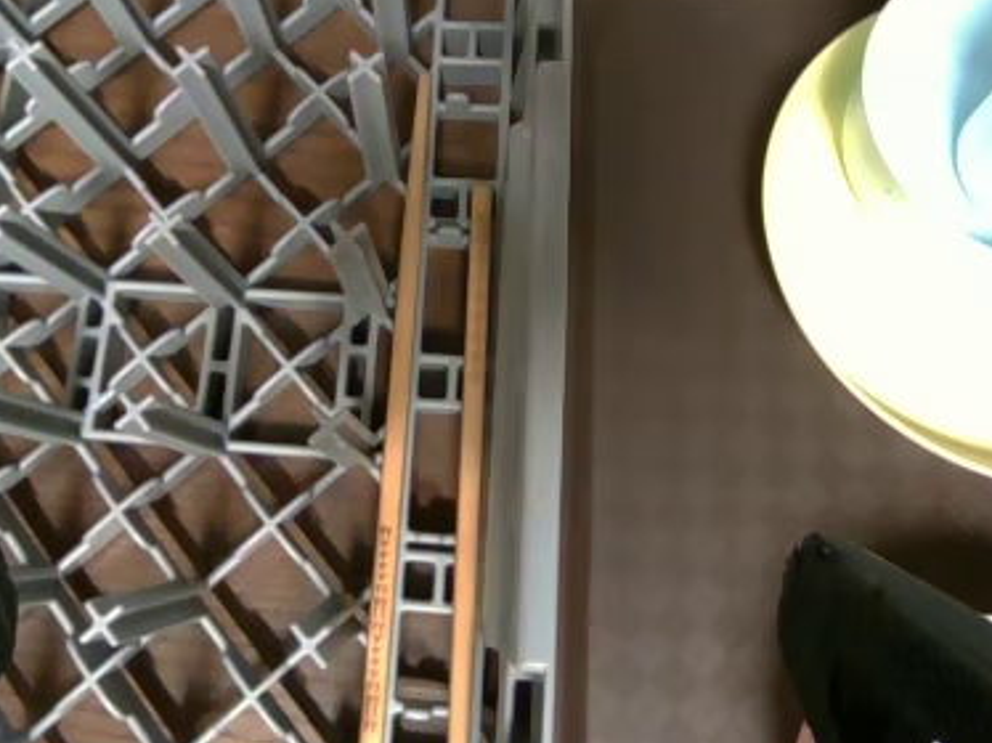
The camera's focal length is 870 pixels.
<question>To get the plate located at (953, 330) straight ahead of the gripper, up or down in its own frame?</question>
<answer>down</answer>
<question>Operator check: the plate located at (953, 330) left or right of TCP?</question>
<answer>right</answer>
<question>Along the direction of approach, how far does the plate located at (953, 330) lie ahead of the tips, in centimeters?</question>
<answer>19.6 cm</answer>
